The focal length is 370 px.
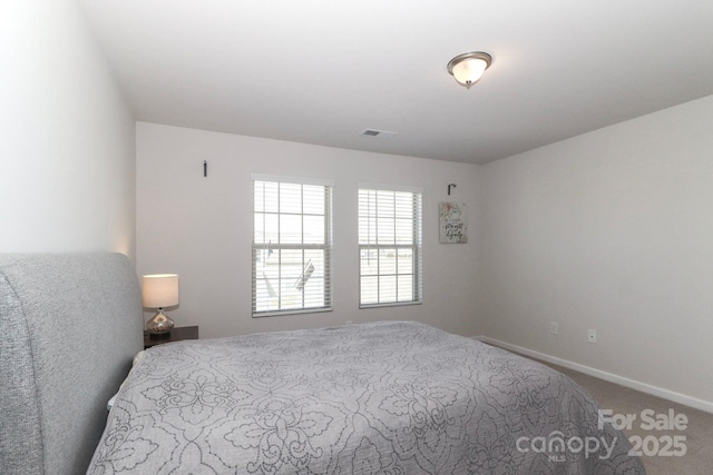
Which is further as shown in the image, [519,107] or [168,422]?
[519,107]

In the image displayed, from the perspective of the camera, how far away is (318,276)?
418 centimetres

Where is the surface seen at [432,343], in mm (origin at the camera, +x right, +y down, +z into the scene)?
(489, 678, 2359)

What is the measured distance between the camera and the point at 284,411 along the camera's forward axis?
135 cm

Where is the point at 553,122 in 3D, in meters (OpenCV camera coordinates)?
(1.84, -1.07, 3.44)

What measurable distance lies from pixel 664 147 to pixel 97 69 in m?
4.24

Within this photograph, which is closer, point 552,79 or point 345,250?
point 552,79

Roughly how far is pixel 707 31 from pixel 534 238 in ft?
8.60

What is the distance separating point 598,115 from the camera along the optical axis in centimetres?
325

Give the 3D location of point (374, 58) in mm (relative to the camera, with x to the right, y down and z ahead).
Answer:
(113, -1100, 2258)

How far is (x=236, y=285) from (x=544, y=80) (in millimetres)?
3217

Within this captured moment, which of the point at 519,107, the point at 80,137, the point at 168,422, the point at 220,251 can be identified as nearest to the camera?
the point at 168,422

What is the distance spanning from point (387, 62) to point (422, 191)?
260cm

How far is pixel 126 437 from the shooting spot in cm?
113

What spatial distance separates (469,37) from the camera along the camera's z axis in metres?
2.03

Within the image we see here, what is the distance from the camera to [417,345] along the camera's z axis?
7.58 feet

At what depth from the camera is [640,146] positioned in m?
3.33

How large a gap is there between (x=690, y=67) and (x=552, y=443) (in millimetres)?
2530

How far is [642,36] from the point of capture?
203cm

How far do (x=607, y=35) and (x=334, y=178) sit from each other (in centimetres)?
280

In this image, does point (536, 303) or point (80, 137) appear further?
point (536, 303)

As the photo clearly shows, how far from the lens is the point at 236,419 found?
1.26 m

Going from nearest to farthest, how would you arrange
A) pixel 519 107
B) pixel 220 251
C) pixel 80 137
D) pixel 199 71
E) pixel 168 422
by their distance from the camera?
pixel 168 422 → pixel 80 137 → pixel 199 71 → pixel 519 107 → pixel 220 251
